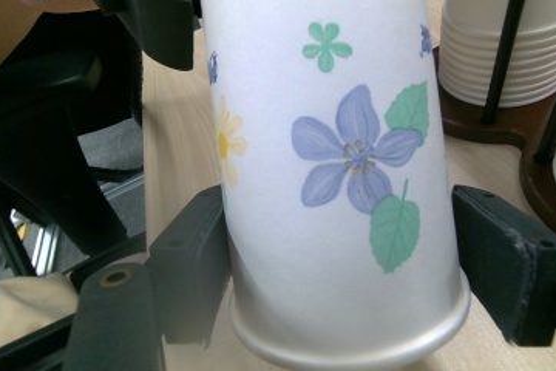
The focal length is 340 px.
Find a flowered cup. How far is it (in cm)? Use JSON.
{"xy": [351, 288], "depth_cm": 6.3}
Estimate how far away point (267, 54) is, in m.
0.059
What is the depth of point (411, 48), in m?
0.062
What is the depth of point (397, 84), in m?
0.061
